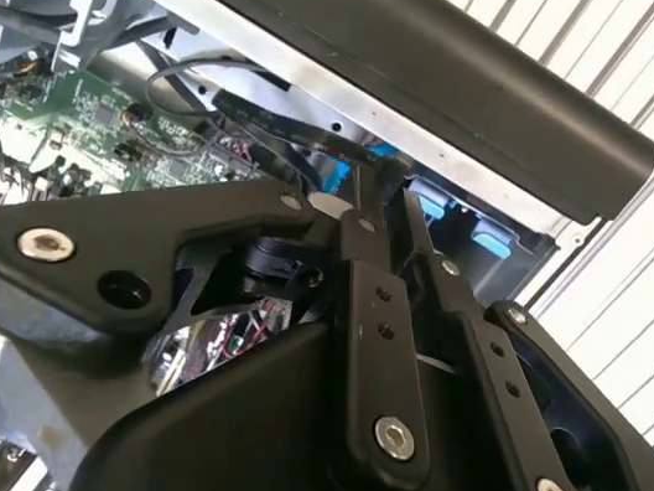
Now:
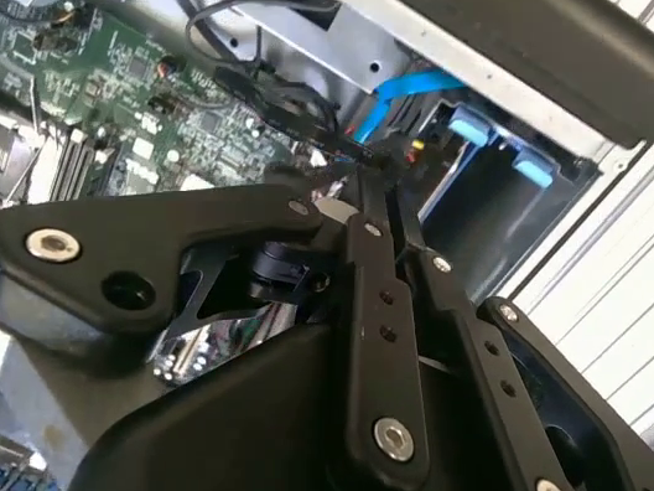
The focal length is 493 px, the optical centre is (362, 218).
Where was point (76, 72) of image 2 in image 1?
[40, 119]
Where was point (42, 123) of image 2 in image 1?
[6, 169]
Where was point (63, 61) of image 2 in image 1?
[28, 108]
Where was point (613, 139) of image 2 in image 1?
[569, 216]
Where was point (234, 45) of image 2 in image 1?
[202, 92]
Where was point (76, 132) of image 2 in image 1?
[40, 180]
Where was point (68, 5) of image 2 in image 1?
[32, 54]
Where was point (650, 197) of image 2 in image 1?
[623, 240]
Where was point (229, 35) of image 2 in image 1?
[197, 83]
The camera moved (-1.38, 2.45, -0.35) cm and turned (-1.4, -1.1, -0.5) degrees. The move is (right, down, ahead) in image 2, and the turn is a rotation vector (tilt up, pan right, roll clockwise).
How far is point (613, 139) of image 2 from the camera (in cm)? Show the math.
Same point in image 1: (569, 216)
Lens distortion: small
Without the rotation = (569, 216) rotated by (1.4, 1.1, 0.5) degrees = (580, 206)
Disparity in y = 206 − 139 = 67 px
Pixels from centre = 206 − 218 = -12 px
Depth = (focal length × move down − pixels from centre × move ahead) ÷ disparity = (493 × 2.45 − (-12) × (-0.35)) ÷ 67 = (1207.85 − 4.2) ÷ 67 = 1203.65 ÷ 67 = 18.0 cm
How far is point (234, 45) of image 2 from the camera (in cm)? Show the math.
Same point in image 1: (202, 92)
Lens distortion: small
Without the rotation = (202, 92) rotated by (1.4, 1.1, 0.5) degrees = (213, 79)
Disparity in y = 79 − 45 = 34 px
Pixels from centre = 79 − 218 = -139 px
Depth = (focal length × move down − pixels from centre × move ahead) ÷ disparity = (493 × 2.45 − (-139) × (-0.35)) ÷ 34 = (1207.85 − 48.65) ÷ 34 = 1159.2 ÷ 34 = 34.1 cm
